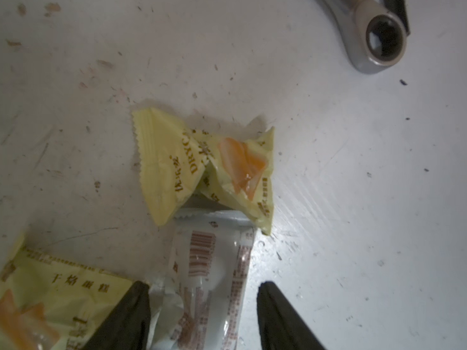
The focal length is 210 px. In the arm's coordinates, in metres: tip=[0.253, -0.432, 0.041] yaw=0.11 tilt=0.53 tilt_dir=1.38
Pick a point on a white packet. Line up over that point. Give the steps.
White packet: at (198, 321)
Going straight down, the gripper lands at: (202, 282)
Gap right in the picture ≈ -0.002 m
Gap up in the picture ≈ -0.018 m
Picture right, in the arm's axes = (cos(yaw), sin(yaw)) = (cos(0.11), sin(0.11)) = (0.994, 0.110)
Picture up, in the arm's axes = (-sin(yaw), cos(yaw)) = (-0.110, 0.994)
Move = gap right × picture right + gap up × picture up = -0.002 × (0.994, 0.110) + (-0.018) × (-0.110, 0.994) = (0.000, -0.018) m
Goal = tip + move = (0.253, -0.432) + (0.000, -0.018) = (0.253, -0.450) m
Length of the move = √(0.000² + (-0.018)²) = 0.018 m
Already lined up (within 0.02 m)? 0.018 < 0.02, so yes
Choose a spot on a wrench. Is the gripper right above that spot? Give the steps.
Wrench: at (374, 35)
Going straight down, the gripper lands at: (202, 282)
Gap right in the picture ≈ 0.103 m
Gap up in the picture ≈ 0.125 m
Picture right, in the arm's axes = (cos(yaw), sin(yaw)) = (cos(0.11), sin(0.11)) = (0.994, 0.110)
Picture up, in the arm's axes = (-sin(yaw), cos(yaw)) = (-0.110, 0.994)
Move = gap right × picture right + gap up × picture up = 0.103 × (0.994, 0.110) + 0.125 × (-0.110, 0.994) = (0.089, 0.136) m
Goal = tip + move = (0.253, -0.432) + (0.089, 0.136) = (0.342, -0.296) m
Length of the move = √(0.089² + 0.136²) = 0.163 m
Lined up (within 0.02 m)? 0.163 ≥ 0.02, so no
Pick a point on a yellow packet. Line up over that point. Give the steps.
Yellow packet: at (190, 159)
Going straight down, the gripper lands at: (202, 282)
Gap right in the picture ≈ -0.007 m
Gap up in the picture ≈ 0.054 m
Picture right, in the arm's axes = (cos(yaw), sin(yaw)) = (cos(0.11), sin(0.11)) = (0.994, 0.110)
Picture up, in the arm's axes = (-sin(yaw), cos(yaw)) = (-0.110, 0.994)
Move = gap right × picture right + gap up × picture up = -0.007 × (0.994, 0.110) + 0.054 × (-0.110, 0.994) = (-0.013, 0.053) m
Goal = tip + move = (0.253, -0.432) + (-0.013, 0.053) = (0.240, -0.379) m
Length of the move = √((-0.013)² + 0.053²) = 0.055 m
Already lined up (within 0.02 m)? 0.055 ≥ 0.02, so no
